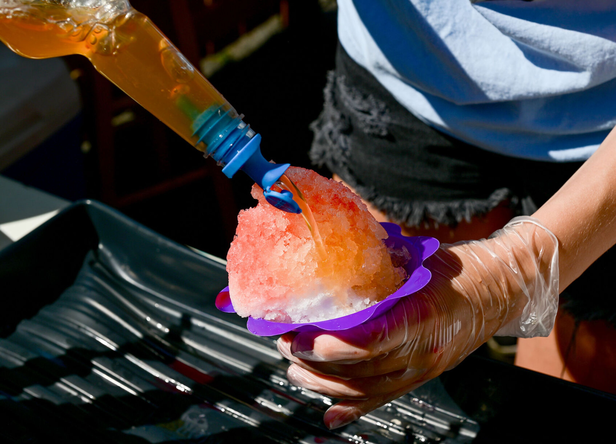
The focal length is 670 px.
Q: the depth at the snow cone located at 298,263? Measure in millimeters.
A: Approximately 380 millimeters.
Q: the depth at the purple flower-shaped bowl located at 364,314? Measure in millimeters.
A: Approximately 363 millimeters.
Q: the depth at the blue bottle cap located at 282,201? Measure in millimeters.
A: Approximately 364 millimeters.
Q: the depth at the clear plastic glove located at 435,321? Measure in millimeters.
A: Approximately 402 millimeters.
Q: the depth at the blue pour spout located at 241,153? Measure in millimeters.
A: Approximately 360 millimeters.
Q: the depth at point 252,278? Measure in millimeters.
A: Approximately 384 millimeters.
